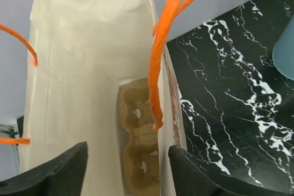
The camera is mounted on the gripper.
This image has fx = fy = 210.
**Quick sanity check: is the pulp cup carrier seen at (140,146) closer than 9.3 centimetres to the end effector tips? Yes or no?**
no

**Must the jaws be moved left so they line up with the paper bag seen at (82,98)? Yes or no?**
yes

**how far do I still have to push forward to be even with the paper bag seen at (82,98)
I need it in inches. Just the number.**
4.8

